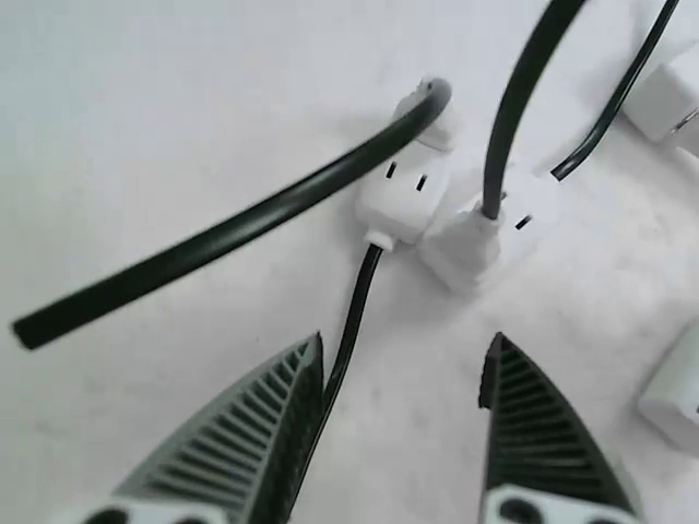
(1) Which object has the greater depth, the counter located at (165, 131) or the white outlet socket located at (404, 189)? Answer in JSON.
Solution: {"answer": "counter"}
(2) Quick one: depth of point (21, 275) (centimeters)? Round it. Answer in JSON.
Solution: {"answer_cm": 20}
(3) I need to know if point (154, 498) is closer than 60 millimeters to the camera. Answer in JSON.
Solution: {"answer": false}
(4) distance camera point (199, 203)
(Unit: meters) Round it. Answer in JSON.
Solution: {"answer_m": 0.21}
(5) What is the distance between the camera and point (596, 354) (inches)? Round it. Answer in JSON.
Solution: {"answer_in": 8}
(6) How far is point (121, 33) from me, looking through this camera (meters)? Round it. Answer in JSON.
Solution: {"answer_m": 0.24}
